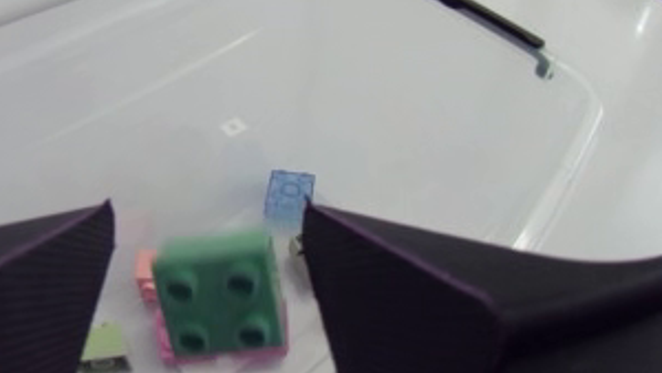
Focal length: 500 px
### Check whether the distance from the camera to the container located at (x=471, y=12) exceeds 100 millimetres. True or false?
True

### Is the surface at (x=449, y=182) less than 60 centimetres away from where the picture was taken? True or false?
True

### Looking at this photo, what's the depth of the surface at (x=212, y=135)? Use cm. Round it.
28 centimetres

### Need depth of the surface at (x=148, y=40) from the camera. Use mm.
210 millimetres

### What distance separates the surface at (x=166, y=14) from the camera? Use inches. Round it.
8 inches

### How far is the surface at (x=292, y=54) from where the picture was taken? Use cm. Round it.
29 centimetres

